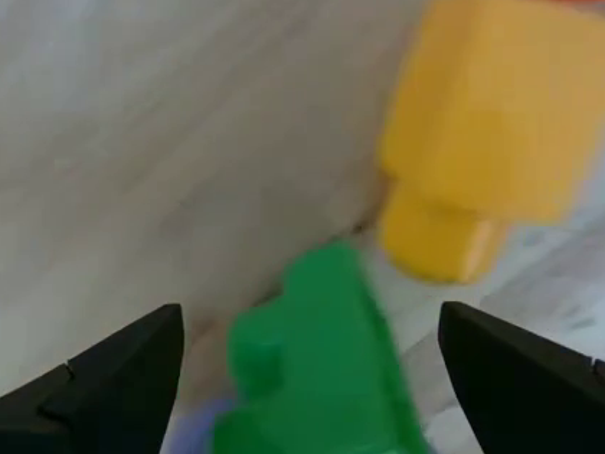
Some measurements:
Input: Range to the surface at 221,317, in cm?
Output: About 15.1 cm.
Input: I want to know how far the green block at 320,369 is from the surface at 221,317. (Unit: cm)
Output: About 5.7 cm.
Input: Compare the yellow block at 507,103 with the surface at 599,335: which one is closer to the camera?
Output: The yellow block at 507,103.
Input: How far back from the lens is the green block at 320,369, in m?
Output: About 0.104 m.
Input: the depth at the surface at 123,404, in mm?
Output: About 71 mm.
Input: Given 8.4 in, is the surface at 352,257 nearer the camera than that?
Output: Yes.
